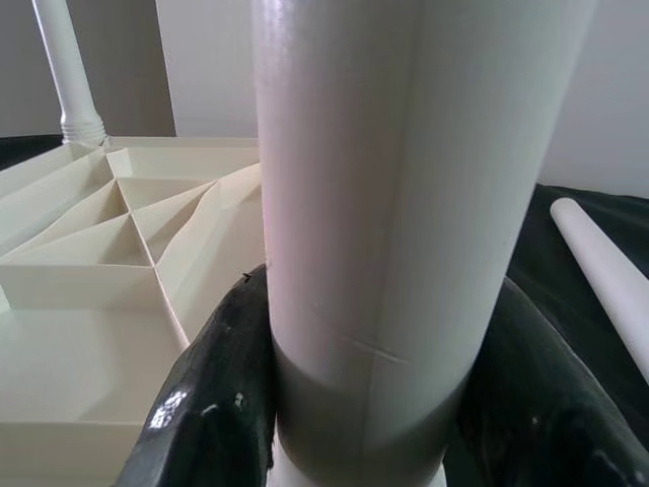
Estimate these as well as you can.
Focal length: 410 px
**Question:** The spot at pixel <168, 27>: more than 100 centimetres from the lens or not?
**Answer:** No.

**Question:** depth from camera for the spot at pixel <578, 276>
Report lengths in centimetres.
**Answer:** 35.2 centimetres.

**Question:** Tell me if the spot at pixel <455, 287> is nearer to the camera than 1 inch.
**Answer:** No.

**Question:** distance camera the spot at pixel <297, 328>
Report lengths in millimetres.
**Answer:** 60 millimetres.

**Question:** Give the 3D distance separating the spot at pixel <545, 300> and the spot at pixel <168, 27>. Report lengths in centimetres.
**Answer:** 60.5 centimetres.

